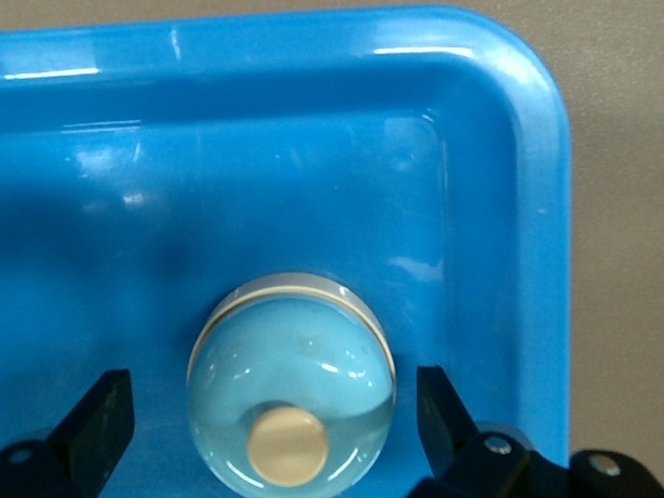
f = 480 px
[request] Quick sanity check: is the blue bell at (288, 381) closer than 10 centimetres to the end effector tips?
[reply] yes
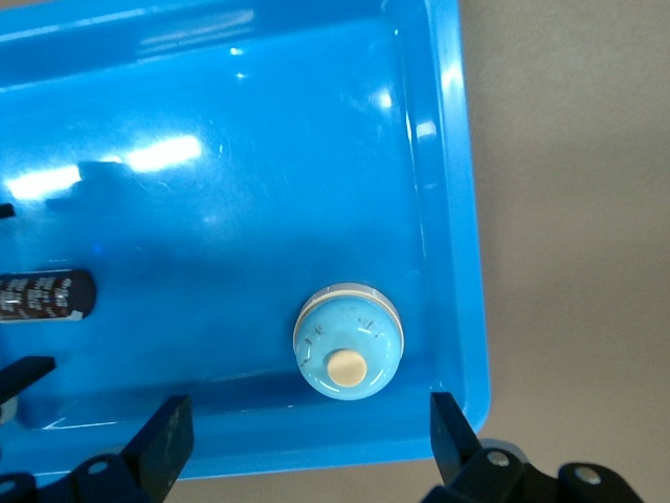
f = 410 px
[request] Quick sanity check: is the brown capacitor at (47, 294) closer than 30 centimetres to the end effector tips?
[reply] yes
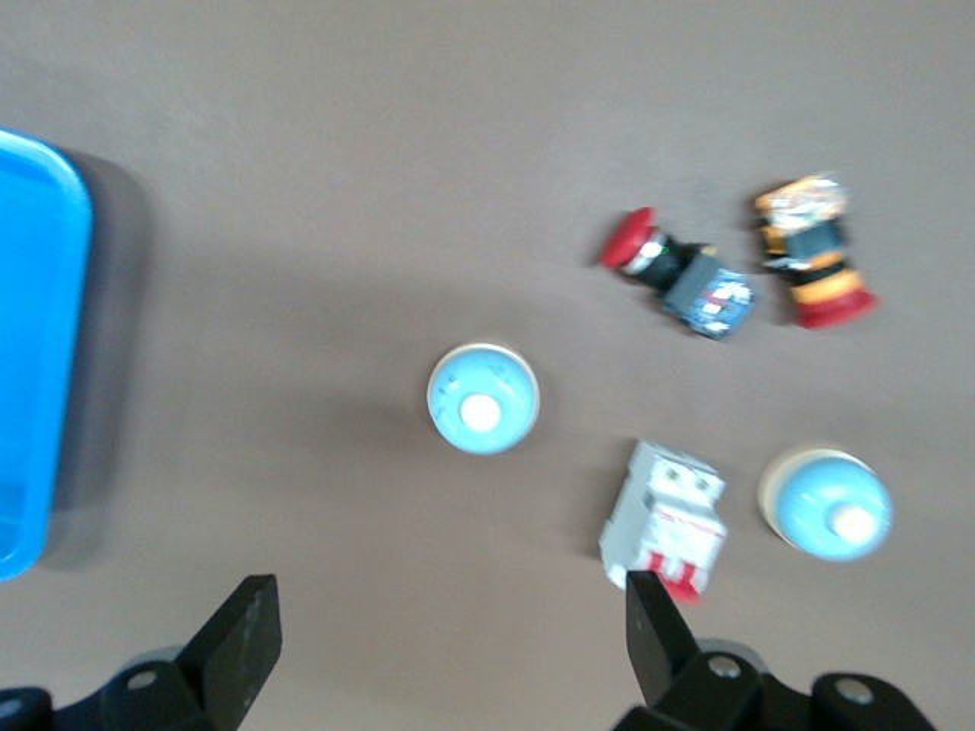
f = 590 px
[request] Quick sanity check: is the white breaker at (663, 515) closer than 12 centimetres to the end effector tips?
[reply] no
